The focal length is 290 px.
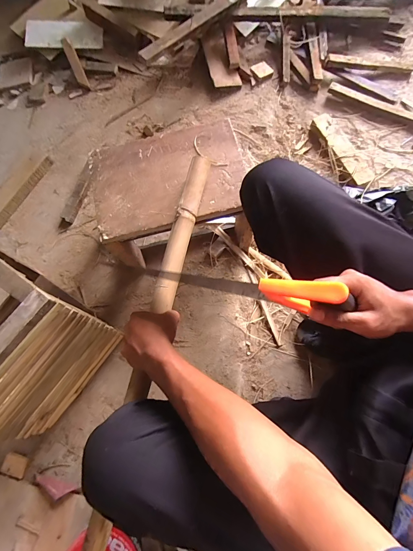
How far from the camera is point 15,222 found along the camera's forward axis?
0.865 m

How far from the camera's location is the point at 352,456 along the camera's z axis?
0.334 m

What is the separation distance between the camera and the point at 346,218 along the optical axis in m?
0.424

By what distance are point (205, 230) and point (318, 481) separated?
608mm

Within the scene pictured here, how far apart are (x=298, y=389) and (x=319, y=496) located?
50.2cm

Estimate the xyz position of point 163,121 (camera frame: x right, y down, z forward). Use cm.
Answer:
(-13.7, -48.7, 92.1)

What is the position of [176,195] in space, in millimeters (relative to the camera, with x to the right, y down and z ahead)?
(-62, -163, 590)

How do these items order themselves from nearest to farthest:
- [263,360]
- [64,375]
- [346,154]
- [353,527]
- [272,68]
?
[353,527] < [64,375] < [263,360] < [346,154] < [272,68]

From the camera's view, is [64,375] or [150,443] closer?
[150,443]

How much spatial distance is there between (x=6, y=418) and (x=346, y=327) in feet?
1.818

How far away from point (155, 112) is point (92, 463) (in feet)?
3.162

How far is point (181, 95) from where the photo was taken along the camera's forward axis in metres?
0.941

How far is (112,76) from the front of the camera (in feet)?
3.258

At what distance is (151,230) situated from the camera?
1.899 ft

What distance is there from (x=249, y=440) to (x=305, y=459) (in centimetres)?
5.1

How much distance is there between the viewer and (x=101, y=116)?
960 mm

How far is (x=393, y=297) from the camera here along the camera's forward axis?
0.341 m

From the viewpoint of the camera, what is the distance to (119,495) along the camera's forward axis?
323mm

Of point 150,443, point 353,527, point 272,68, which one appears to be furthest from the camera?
point 272,68

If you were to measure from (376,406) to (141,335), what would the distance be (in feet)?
1.060

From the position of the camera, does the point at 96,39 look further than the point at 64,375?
Yes

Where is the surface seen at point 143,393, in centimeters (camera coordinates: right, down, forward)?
(-10.0, 18.5, 45.7)

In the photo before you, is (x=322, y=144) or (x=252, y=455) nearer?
(x=252, y=455)
